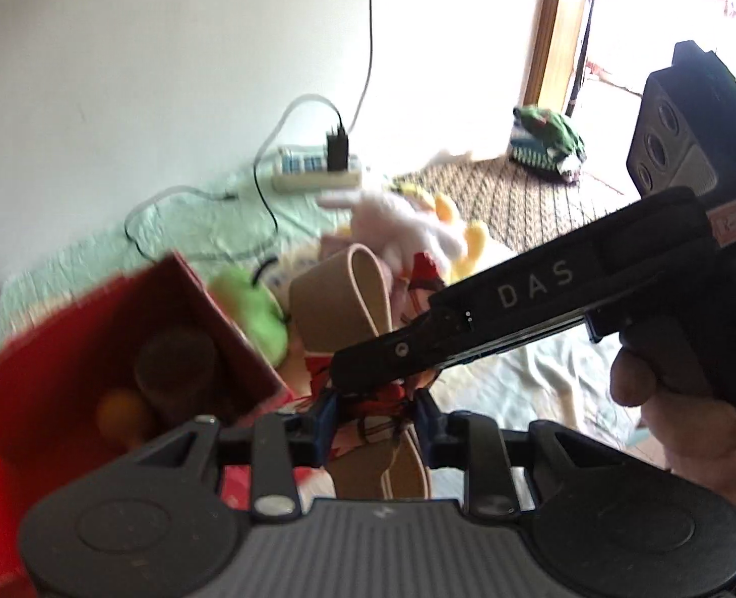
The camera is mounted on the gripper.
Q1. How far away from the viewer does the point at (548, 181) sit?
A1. It's 109.0 cm away.

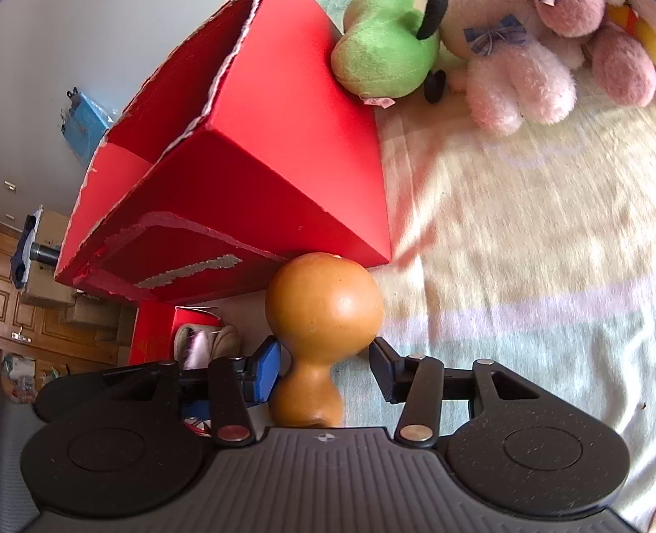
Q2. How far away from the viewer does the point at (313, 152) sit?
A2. It's 12.6 cm away.

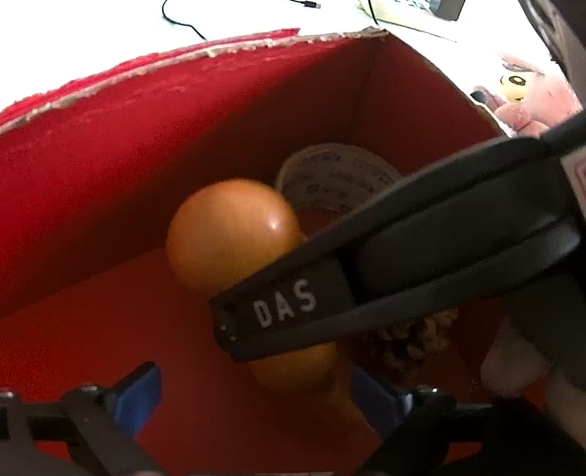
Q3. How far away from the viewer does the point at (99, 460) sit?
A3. It's 5.8 cm away.

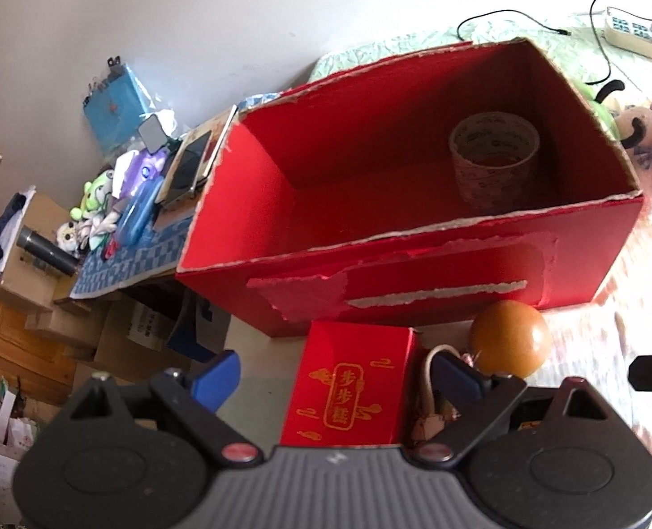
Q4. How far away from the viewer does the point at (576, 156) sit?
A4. It's 18.4 cm away.

